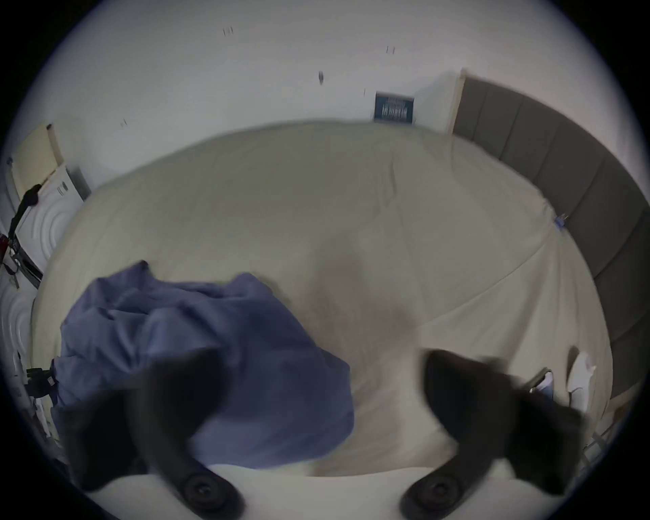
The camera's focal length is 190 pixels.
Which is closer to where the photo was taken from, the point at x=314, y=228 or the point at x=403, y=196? point at x=314, y=228
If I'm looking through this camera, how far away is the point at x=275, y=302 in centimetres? 15.3
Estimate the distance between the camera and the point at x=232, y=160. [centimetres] 36.8
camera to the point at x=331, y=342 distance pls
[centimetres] 14.6
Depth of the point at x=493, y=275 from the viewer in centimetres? 17.4
